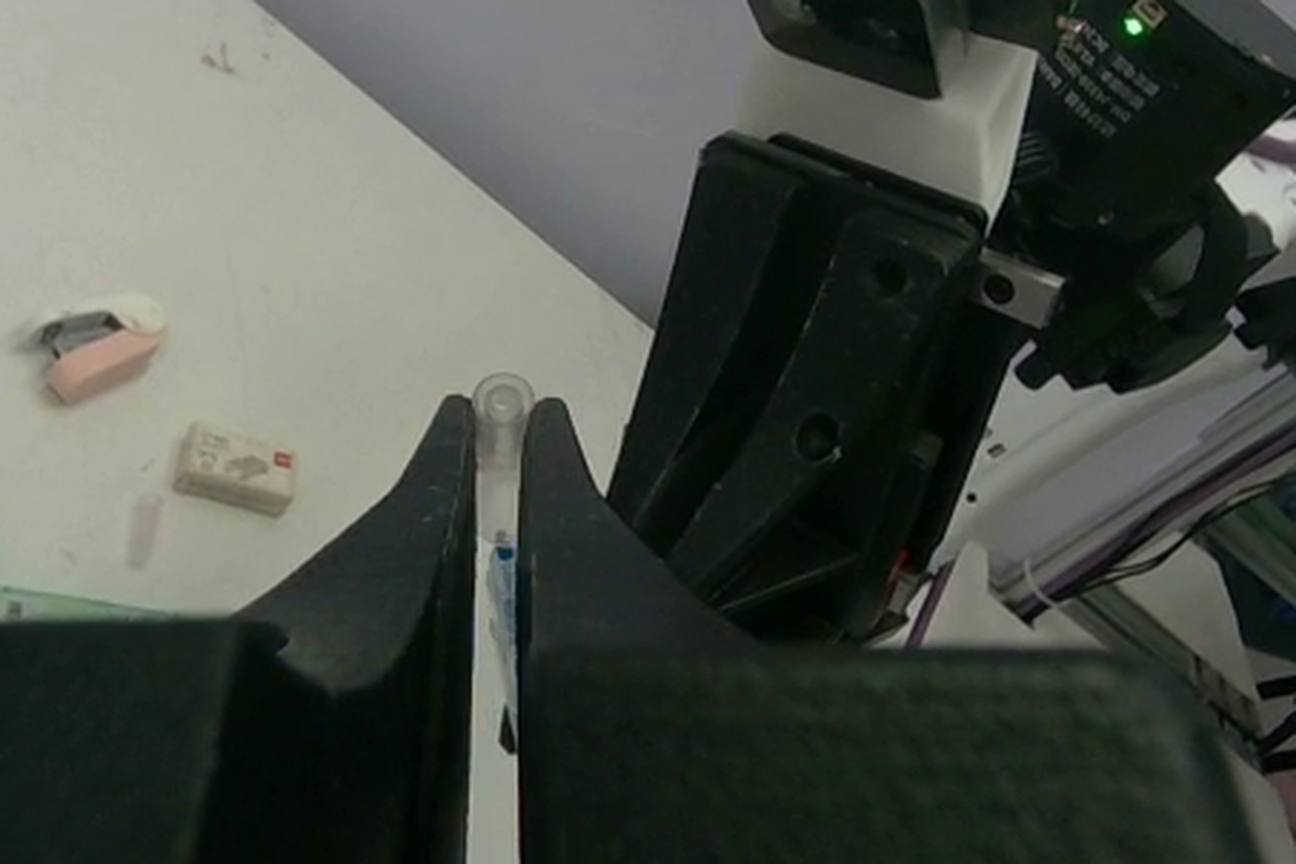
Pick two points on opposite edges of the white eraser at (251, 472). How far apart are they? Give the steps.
Real size ≈ 5.4 cm
Edges: (181, 456), (293, 482)
Size in pixels = sqrt((293 - 181)^2 + (482 - 456)^2) = 115 px
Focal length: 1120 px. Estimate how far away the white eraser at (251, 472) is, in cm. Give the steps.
Depth = focal length * real size / size in pixels = 1120 * 5.4 / 115 = 52.6 cm
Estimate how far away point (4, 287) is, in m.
0.54
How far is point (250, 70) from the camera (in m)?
0.79
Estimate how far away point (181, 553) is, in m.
0.51
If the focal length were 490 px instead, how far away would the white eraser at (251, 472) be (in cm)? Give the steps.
Depth = focal length * real size / size in pixels = 490 * 5.4 / 115 = 23.0 cm
